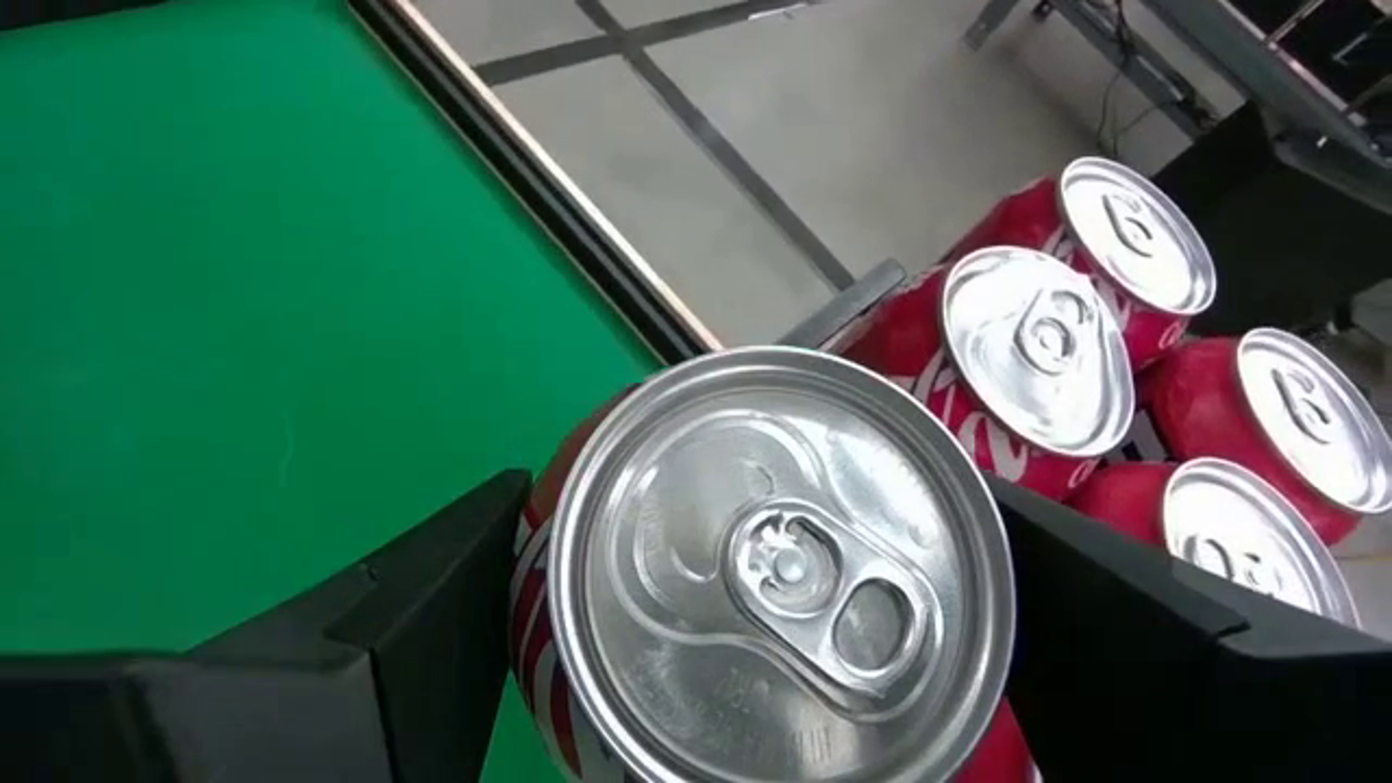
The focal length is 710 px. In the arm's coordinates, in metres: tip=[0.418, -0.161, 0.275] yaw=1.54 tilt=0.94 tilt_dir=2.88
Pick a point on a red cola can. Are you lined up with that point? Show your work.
Red cola can: pixel (777, 570)
Going straight down, the gripper lands at: (761, 506)
Offset right in the image ~ -0.009 m (as if seen from straight overhead; perspective puts the point's pixel right of the landing spot)
Offset up in the image ~ -0.017 m
Image right, in the arm's axes = (cos(yaw), sin(yaw)) = (cos(1.54), sin(1.54)) = (0.031, 1.000)
Image up, in the arm's axes = (-sin(yaw), cos(yaw)) = (-1.000, 0.031)
Move = offset right * image right + offset up * image up = -0.009 * (0.031, 1.000) + (-0.017) * (-1.000, 0.031) = (0.017, -0.010) m
Goal = tip + move = (0.418, -0.161) + (0.017, -0.010) = (0.435, -0.171) m
Distance to move = sqrt(0.017**2 + (-0.010)**2) = 0.01972 m
Lined up (within 0.02 m)? 0.01972 < 0.02, so yes
